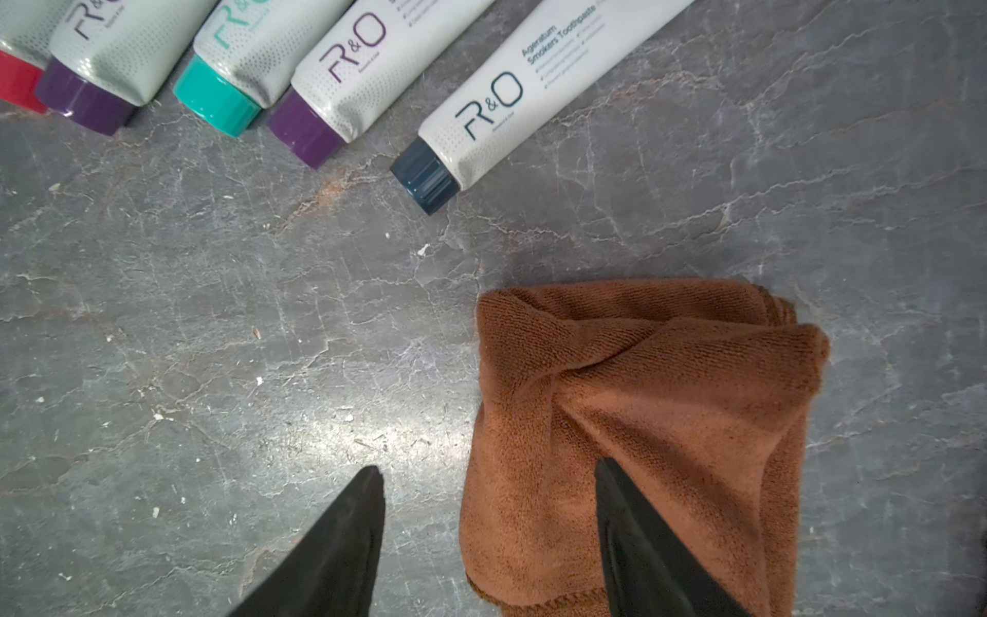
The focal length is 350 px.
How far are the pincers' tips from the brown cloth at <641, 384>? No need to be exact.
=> ~9 centimetres
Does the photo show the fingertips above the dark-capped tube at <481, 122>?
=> Nope
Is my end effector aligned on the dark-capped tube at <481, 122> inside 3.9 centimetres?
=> Nope
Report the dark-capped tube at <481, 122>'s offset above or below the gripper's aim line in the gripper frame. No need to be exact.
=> Up 9 centimetres
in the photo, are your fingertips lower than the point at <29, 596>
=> Nope
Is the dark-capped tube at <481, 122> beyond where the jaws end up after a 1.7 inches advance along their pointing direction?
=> Yep
